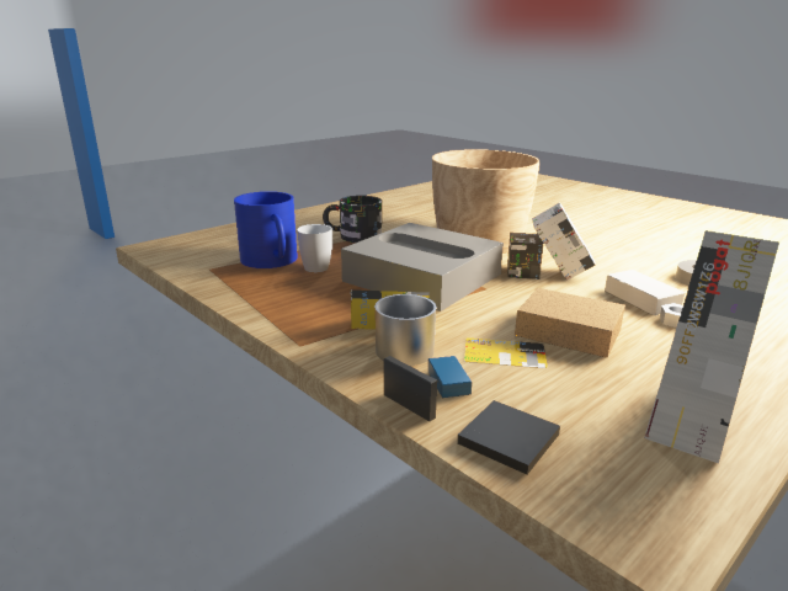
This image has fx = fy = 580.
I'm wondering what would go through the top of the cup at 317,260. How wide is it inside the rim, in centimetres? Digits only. 4.7
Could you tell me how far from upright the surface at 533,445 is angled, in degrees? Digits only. 89
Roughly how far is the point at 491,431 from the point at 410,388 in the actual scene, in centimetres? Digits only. 8.1
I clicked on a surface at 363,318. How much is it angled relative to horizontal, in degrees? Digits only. 90
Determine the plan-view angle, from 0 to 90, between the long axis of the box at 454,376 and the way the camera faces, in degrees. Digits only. 13
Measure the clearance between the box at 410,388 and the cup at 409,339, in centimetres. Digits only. 5.1
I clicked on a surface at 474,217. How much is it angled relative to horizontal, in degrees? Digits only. 82
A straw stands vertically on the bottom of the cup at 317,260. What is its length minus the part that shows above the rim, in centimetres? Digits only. 5.8
